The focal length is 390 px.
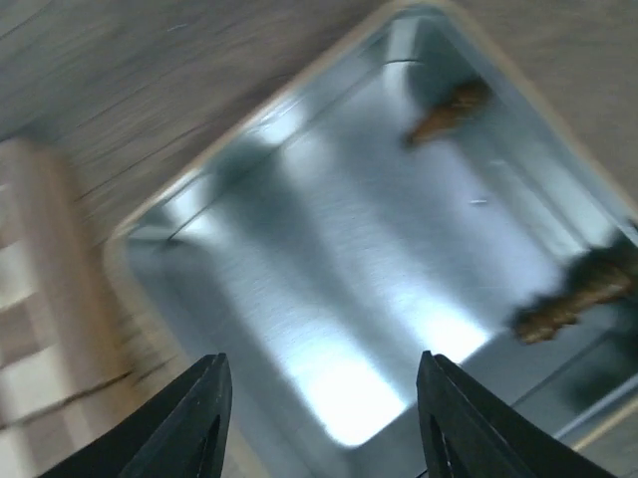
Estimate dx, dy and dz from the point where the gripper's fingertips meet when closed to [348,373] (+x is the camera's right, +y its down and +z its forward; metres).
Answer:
(0.015, 0.038, 0.114)

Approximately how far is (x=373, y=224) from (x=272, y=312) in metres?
0.074

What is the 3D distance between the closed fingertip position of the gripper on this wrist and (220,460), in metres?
0.030

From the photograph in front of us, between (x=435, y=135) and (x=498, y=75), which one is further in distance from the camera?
(x=435, y=135)

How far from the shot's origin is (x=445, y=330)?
0.206m

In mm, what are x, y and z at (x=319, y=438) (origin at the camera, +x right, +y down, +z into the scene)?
(1, 108, 209)

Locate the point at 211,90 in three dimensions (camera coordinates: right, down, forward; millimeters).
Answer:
(-62, -88, 229)

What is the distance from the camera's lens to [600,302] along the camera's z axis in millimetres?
188

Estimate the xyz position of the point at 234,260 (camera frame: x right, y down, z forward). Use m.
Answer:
(-0.046, 0.012, 0.220)

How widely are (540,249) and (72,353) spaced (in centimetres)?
25.0

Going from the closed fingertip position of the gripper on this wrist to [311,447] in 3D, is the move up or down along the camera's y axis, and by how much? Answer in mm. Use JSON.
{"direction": "down", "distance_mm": 79}

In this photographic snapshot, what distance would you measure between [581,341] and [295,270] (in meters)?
0.153

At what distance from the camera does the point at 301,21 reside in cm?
22.6

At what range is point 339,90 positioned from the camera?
21.9cm

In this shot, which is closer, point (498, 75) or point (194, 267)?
point (498, 75)

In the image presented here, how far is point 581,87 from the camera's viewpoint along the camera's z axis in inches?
8.17

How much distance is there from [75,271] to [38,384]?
0.202ft

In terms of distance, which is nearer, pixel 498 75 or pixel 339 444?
pixel 498 75

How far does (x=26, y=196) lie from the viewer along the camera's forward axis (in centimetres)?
20.8

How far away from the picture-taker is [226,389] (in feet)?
0.312

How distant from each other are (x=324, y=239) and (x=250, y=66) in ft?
0.365

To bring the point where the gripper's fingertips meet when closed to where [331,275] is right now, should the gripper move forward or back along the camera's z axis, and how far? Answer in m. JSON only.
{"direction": "forward", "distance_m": 0.118}

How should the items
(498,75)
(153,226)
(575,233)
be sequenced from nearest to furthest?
(498,75) < (575,233) < (153,226)

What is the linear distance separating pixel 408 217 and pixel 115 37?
209 millimetres

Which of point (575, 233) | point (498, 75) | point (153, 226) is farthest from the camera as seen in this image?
point (153, 226)

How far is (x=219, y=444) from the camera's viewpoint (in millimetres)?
88

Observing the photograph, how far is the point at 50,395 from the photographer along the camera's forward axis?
0.654 feet
